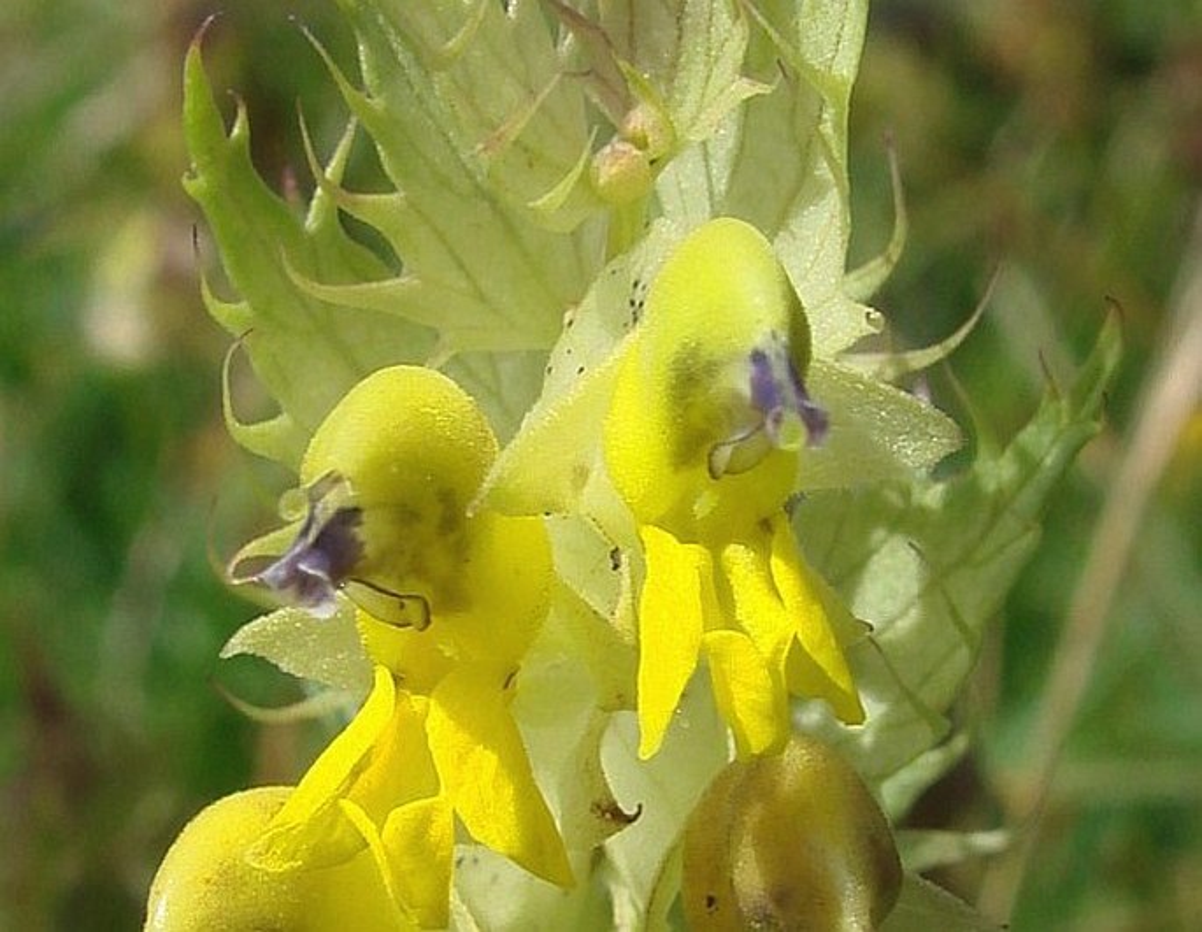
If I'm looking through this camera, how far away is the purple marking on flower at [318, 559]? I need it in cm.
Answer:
7.5 cm
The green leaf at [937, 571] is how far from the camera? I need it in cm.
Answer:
9.0 cm
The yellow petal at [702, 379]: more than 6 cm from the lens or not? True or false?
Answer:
true
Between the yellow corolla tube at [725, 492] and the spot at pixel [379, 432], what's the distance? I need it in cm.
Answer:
0.8 cm
